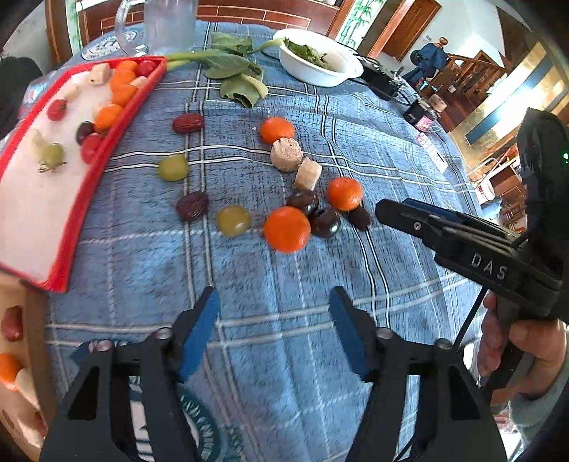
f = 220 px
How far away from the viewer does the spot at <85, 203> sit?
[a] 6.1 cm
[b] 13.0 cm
[b] 13.0 cm
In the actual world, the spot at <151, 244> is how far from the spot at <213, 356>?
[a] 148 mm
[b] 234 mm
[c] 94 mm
[c] 94 mm
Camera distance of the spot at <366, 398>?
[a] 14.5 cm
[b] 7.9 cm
[a] 14.5 cm
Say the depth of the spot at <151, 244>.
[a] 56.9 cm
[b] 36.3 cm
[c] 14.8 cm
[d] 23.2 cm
[c] 14.8 cm
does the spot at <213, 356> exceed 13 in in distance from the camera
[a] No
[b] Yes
[a] No
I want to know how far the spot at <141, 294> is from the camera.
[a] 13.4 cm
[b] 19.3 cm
[a] 13.4 cm
